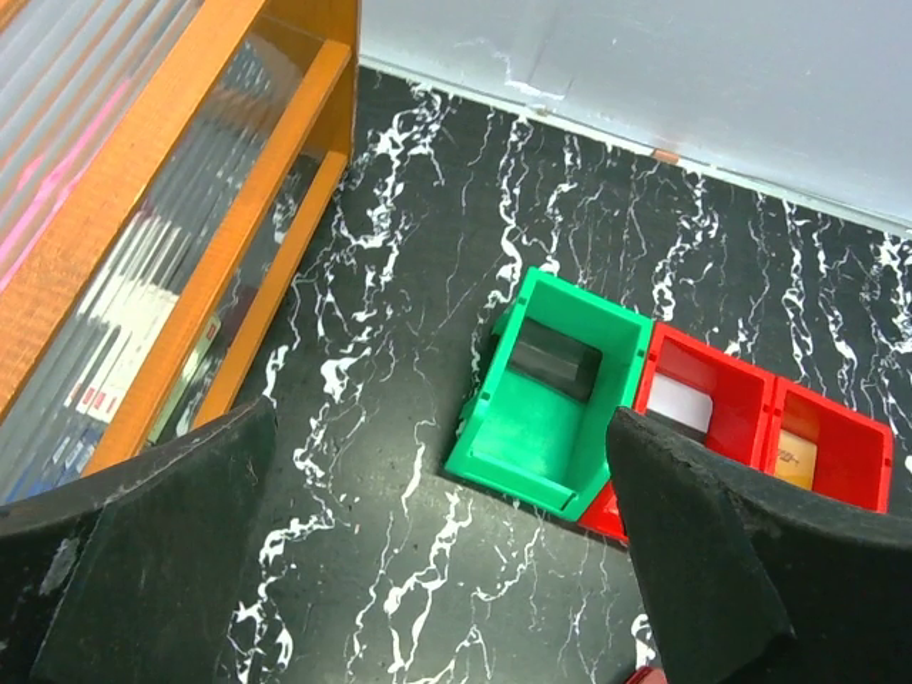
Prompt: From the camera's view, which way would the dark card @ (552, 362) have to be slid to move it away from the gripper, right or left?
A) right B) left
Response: A

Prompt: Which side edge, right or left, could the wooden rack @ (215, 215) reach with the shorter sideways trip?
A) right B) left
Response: B

